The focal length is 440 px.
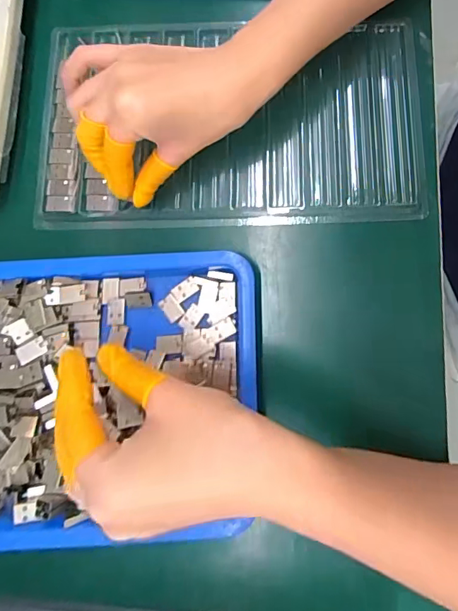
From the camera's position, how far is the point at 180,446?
0.247 m

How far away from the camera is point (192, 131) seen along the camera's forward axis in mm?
262

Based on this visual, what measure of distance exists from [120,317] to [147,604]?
0.184m

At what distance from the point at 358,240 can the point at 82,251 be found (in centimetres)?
20.8

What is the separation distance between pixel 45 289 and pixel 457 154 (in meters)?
0.407

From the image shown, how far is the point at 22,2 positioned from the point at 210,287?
27.0 cm

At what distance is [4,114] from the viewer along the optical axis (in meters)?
0.331

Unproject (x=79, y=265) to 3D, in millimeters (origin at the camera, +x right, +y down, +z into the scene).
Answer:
(-99, -37, 331)

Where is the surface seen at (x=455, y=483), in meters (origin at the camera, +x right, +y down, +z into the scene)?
(0.147, 0.105, 0.305)

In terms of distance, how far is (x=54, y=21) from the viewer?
1.124 ft

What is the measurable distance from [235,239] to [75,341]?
13.0 cm

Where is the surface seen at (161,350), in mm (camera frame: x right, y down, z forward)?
(-43, 21, 345)

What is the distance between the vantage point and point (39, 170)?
13.94 inches

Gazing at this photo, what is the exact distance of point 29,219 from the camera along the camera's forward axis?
0.362 meters

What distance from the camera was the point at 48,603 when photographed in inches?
15.06

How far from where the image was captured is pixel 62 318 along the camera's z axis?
35.0 centimetres

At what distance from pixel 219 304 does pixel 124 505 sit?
0.130 metres

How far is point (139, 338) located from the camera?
0.347 metres
